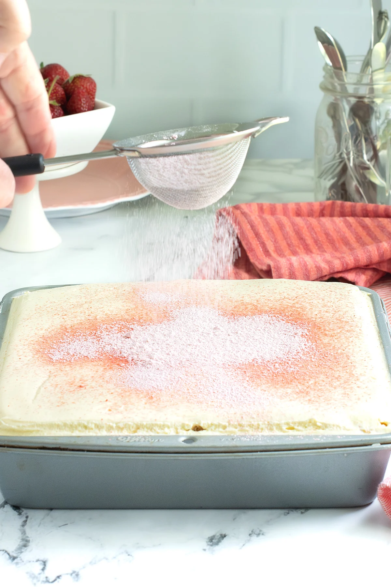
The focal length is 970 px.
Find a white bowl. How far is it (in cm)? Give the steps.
Position in the image: (78, 137)
Endpoints: (41, 181), (106, 102)
Size in pixels = sqrt((106 - 41)**2 + (181 - 102)**2) = 102 px
Actual size ~ 8.5 cm
Depth = focal length * actual size / size in pixels = 970 * 8.5 / 102 = 80.8 cm
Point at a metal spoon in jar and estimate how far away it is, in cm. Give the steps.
Position in the image: (339, 124)
Endpoints: (324, 29), (353, 200)
Size in pixels = sqrt((353 - 324)**2 + (200 - 29)**2) = 173 px
Actual size ~ 14.4 cm
Depth = focal length * actual size / size in pixels = 970 * 14.4 / 173 = 80.7 cm
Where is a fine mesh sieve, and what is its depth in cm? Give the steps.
Position in the image: (175, 161)
Endpoints: (13, 171), (287, 119)
Size in pixels = sqrt((287 - 13)**2 + (171 - 119)**2) = 279 px
Actual size ~ 20.7 cm
Depth = focal length * actual size / size in pixels = 970 * 20.7 / 279 = 72.0 cm
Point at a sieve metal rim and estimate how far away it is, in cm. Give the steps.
Position in the image: (185, 142)
Endpoints: (116, 148), (259, 128)
Size in pixels = sqrt((259 - 116)**2 + (148 - 128)**2) = 144 px
Actual size ~ 10.3 cm
Depth = focal length * actual size / size in pixels = 970 * 10.3 / 144 = 69.4 cm
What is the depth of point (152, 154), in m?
0.684
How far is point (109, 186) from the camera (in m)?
0.869
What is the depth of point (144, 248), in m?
0.803
